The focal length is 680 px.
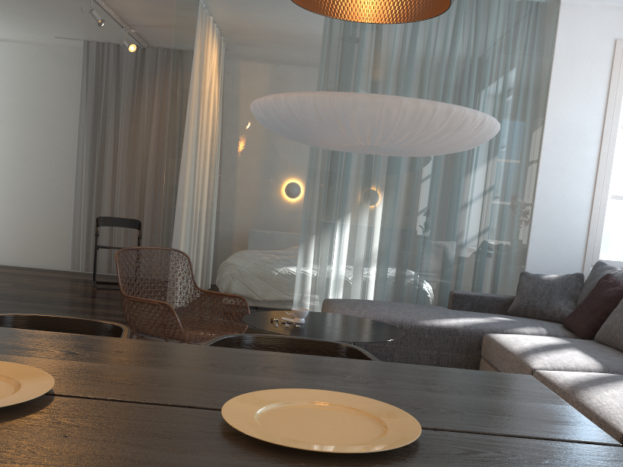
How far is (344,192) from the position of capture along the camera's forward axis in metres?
5.28

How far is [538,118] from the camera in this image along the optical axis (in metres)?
5.26

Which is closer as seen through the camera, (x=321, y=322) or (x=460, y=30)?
(x=321, y=322)

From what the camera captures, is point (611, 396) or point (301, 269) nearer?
point (611, 396)

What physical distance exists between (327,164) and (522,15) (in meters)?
1.82

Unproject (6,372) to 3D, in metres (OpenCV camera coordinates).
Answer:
(-0.60, 0.27, 1.30)

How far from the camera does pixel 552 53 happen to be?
5239 millimetres

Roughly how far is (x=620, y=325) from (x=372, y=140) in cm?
172

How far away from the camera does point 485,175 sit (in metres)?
5.27

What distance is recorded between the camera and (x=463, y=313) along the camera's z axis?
15.3 ft

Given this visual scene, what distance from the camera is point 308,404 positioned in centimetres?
129

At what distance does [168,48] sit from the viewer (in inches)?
322

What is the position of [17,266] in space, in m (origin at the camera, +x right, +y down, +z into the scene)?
(-3.75, 0.43, 8.62)

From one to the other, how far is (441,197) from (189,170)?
6.43ft

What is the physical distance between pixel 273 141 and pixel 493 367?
8.02 ft

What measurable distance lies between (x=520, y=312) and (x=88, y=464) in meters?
4.25

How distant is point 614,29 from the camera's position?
5.23 metres

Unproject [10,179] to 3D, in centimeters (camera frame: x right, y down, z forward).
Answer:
(-379, -67, 859)

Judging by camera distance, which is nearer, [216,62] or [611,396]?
[611,396]

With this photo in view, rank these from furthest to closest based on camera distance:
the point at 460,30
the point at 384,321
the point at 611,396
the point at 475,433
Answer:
the point at 460,30, the point at 384,321, the point at 611,396, the point at 475,433

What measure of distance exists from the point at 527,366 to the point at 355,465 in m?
2.50

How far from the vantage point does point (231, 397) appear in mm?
1307

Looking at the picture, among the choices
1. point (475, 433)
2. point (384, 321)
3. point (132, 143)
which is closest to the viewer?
point (475, 433)
